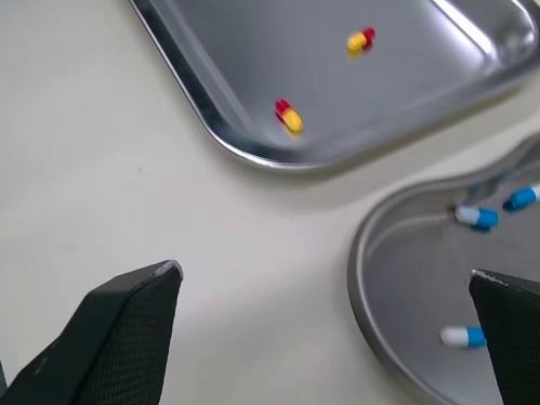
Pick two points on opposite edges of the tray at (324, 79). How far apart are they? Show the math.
Real span: about 18.9 cm
Endpoints: (176, 79), (525, 79)
Span in pixels = 525 - 176 = 349 px
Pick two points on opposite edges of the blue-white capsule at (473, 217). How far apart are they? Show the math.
Real span: about 2.1 cm
Endpoints: (454, 215), (498, 220)
Span in pixels = sqrt((498 - 454)^2 + (220 - 215)^2) = 44 px
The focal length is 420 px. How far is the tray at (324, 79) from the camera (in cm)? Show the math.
Depth = focal length * real span / span in pixels = 420 * 18.9 / 349 = 22.7 cm
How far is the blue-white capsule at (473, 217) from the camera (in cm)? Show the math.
Depth = focal length * real span / span in pixels = 420 * 2.1 / 44 = 20.0 cm
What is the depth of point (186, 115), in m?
0.239
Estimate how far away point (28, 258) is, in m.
0.202
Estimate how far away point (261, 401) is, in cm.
17.2
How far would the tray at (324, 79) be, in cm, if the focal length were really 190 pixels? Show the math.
Depth = focal length * real span / span in pixels = 190 * 18.9 / 349 = 10.3 cm
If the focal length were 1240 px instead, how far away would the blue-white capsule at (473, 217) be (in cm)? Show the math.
Depth = focal length * real span / span in pixels = 1240 * 2.1 / 44 = 59.2 cm
